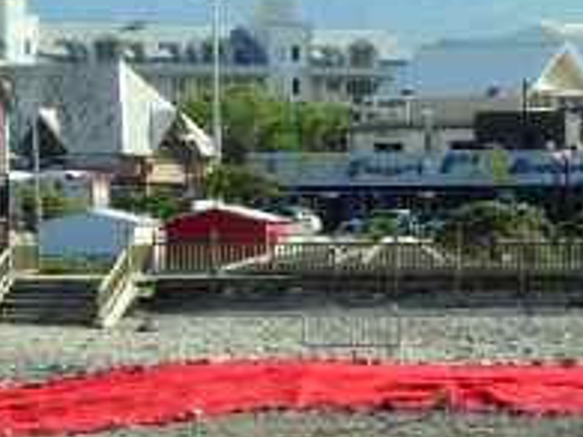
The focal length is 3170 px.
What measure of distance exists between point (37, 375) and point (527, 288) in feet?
37.0

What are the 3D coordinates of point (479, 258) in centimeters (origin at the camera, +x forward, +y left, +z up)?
(5030, -299, -64)

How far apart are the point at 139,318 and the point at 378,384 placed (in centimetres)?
1455

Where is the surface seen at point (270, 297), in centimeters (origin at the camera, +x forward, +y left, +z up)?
(5082, 33, -127)

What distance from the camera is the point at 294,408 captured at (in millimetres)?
33893

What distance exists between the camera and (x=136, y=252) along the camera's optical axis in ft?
171

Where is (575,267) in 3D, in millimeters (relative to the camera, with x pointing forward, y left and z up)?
(49364, -4434, -771)

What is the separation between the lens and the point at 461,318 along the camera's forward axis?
4754cm

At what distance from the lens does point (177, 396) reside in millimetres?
35544

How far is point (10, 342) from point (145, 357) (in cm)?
301

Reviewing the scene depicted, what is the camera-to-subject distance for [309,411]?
110ft

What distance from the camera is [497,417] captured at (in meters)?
32.5

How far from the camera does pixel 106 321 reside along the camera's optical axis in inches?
1936

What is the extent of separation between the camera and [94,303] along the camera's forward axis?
49.7 m

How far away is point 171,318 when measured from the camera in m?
49.8

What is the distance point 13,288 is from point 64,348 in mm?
6900

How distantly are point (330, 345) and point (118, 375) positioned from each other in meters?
5.66

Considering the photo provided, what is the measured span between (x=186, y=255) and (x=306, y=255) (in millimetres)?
2349
